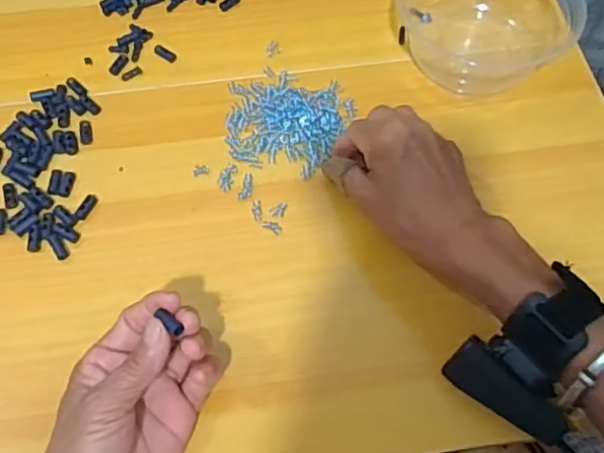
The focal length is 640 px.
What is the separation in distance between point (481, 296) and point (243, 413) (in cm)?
15.5

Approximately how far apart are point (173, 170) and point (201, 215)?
0.137ft

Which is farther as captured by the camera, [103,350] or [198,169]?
[198,169]

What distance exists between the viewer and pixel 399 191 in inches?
15.12

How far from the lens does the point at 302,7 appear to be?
539 millimetres

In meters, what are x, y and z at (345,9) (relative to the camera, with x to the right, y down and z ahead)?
(0.035, -0.185, 0.539)

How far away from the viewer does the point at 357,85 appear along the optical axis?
505mm

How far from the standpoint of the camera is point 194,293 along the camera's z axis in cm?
42.3

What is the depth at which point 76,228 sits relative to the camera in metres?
0.440

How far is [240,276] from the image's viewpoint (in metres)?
0.432

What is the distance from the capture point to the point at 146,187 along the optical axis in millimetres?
458

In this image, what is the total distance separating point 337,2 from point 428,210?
25.2 cm

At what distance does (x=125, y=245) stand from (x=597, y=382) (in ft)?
0.984

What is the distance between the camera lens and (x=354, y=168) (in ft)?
1.414

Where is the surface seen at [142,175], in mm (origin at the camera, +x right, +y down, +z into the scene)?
(-118, -38, 462)

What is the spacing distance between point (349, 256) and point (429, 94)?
0.530 ft

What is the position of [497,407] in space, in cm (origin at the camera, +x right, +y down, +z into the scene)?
(11.1, 10.4, 37.6)

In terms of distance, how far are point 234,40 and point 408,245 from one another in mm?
248

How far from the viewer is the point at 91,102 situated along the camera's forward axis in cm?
48.9
